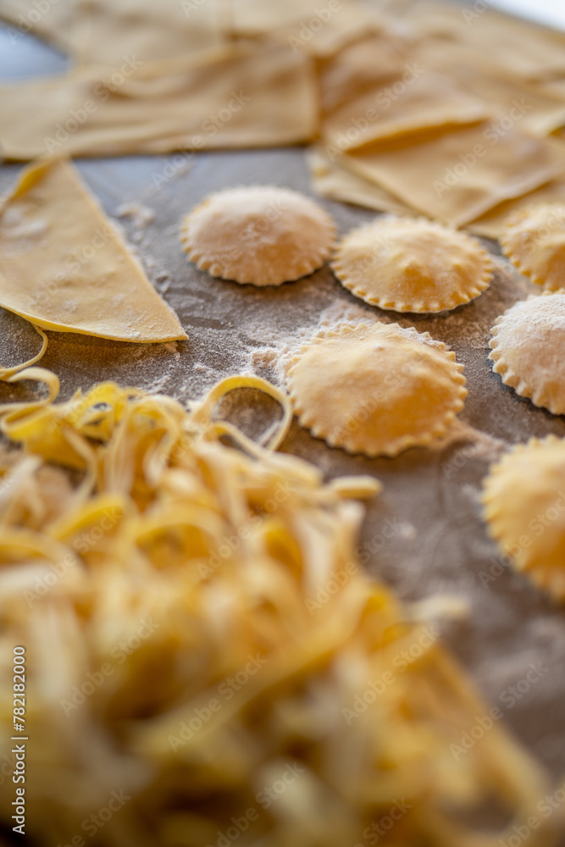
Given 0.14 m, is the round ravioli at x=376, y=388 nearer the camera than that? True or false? false
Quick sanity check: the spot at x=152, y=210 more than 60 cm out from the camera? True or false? false
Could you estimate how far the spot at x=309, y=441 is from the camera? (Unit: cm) 33.3
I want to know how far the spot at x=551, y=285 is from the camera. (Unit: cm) 37.9
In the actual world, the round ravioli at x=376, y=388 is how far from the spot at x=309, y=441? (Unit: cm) 3.1
